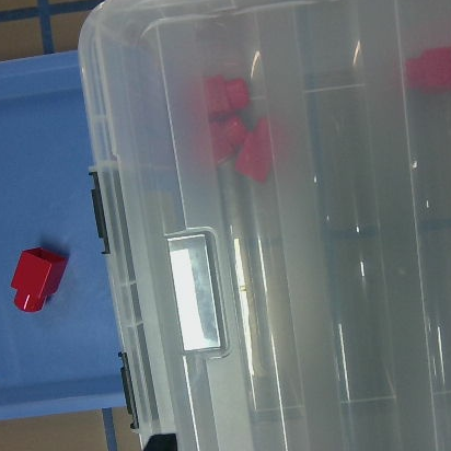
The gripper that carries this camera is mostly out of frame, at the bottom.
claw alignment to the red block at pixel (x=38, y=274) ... Left 24.8 cm, up 1.0 cm.
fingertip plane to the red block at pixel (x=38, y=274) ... 31.0 cm.
